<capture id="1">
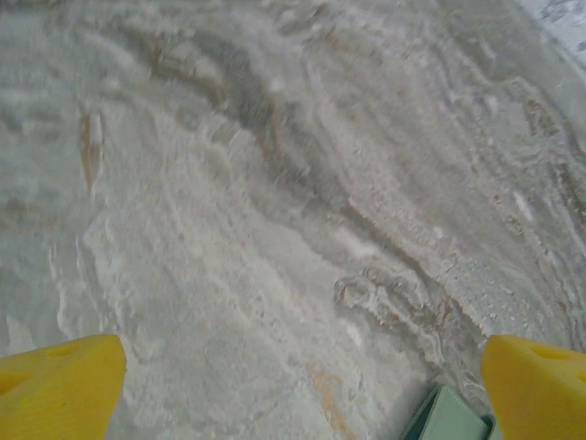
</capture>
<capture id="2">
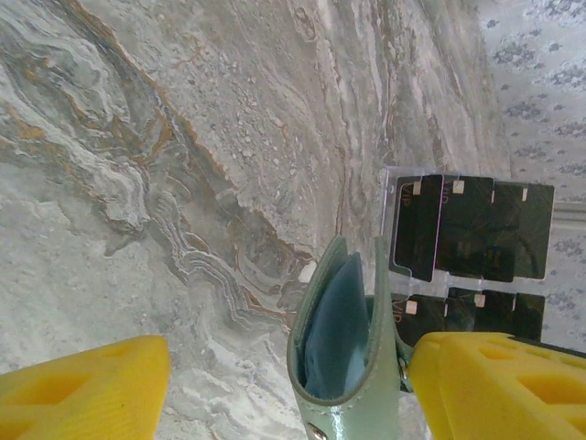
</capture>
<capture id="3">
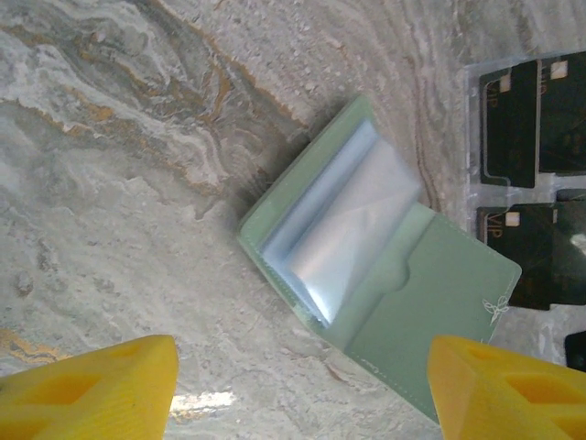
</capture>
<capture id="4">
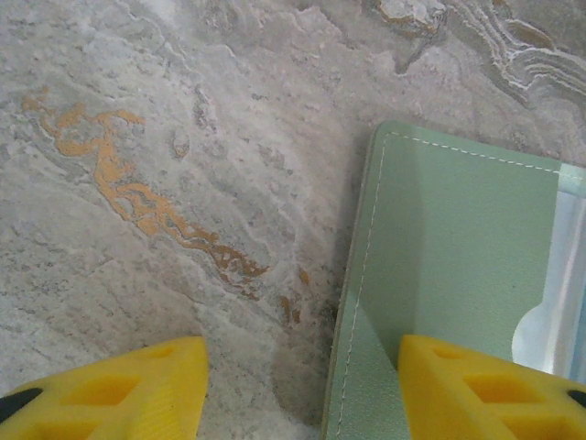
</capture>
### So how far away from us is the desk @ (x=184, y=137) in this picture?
9.1 centimeters

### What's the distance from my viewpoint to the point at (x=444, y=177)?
9.7 centimeters

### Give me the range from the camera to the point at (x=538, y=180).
10.3 centimeters

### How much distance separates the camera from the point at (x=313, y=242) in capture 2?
24.7 centimeters

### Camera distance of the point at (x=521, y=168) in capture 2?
70.2 centimeters

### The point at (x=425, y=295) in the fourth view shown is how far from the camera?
9.7 centimeters

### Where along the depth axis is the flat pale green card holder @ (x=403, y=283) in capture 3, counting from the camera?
19.2 centimeters

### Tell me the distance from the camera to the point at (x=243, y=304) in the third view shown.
16.8 centimeters

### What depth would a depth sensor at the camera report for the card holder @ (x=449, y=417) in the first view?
25.5 centimeters

